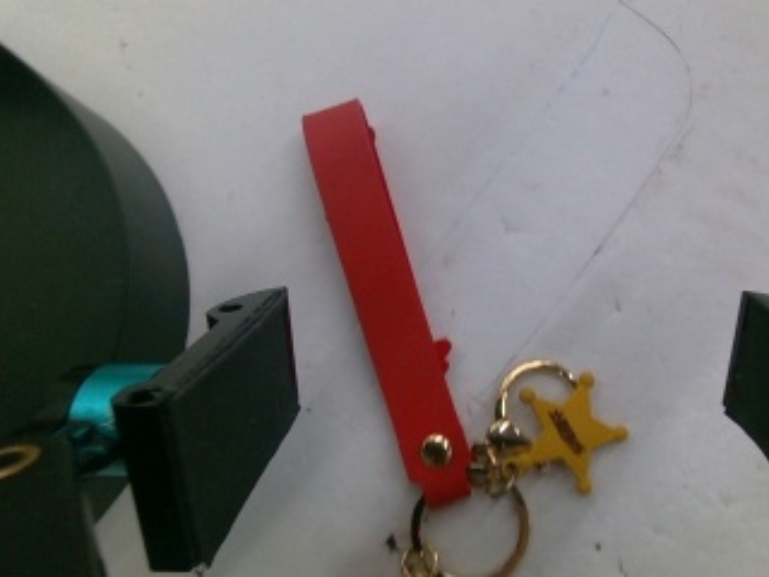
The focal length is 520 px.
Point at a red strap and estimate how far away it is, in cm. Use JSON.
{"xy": [407, 359], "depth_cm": 13.3}
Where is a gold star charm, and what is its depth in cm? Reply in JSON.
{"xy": [573, 433], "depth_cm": 13.3}
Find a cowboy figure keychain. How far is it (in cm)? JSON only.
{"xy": [452, 467], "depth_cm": 12.9}
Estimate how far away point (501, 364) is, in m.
0.141
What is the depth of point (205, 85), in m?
0.155
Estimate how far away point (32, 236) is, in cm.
14.4
